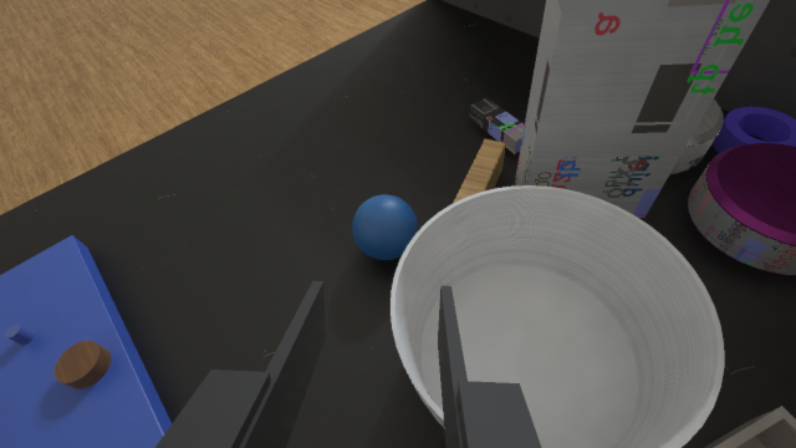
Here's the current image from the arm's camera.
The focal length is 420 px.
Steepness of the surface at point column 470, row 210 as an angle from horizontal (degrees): 85 degrees
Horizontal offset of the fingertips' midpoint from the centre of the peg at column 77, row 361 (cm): 17.9cm
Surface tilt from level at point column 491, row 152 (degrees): 1 degree
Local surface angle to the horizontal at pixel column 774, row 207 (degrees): 0 degrees
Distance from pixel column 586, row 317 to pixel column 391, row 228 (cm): 12.5cm
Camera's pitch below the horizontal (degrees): 51 degrees
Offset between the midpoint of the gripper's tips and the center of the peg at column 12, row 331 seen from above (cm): 23.1cm
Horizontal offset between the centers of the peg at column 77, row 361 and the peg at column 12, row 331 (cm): 5.4cm
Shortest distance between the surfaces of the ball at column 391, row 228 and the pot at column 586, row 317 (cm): 2.6cm
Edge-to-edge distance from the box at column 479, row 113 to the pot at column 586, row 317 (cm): 10.1cm
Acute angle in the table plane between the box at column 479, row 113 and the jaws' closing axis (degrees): 56 degrees
